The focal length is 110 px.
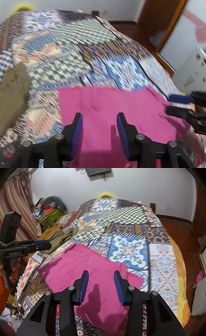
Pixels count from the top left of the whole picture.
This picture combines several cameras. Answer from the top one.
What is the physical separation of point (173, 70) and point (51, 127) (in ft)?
4.806

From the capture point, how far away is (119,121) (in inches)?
4.14

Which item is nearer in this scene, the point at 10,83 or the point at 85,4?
the point at 10,83

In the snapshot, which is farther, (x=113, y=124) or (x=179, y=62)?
(x=179, y=62)

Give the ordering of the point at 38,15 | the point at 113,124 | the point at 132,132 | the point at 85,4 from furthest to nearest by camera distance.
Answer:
the point at 85,4 > the point at 38,15 > the point at 113,124 > the point at 132,132

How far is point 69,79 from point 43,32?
31.4cm

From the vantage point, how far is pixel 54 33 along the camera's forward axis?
1.311 feet

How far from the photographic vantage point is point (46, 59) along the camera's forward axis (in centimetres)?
29.1

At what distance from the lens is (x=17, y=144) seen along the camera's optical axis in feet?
0.497

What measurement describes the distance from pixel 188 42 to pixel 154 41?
0.672 metres

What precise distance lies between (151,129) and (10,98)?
0.977 feet

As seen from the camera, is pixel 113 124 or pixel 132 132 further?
pixel 113 124

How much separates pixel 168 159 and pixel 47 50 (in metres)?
0.366

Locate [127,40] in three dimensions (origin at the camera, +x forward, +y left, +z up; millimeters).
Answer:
(472, -116, 201)

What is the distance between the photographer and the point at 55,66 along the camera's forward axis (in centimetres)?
28.1

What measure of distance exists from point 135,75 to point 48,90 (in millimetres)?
260

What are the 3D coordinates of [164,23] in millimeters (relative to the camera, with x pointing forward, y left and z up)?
(1497, -1075, 1066)

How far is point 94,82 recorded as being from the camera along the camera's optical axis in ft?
0.881

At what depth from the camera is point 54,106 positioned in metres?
0.206

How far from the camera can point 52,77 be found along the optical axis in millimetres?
245

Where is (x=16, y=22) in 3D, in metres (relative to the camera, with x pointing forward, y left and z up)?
(0.365, 0.437, 0.326)

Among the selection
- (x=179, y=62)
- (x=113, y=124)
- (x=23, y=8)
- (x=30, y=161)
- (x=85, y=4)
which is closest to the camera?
(x=30, y=161)

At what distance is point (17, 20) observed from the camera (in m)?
0.370
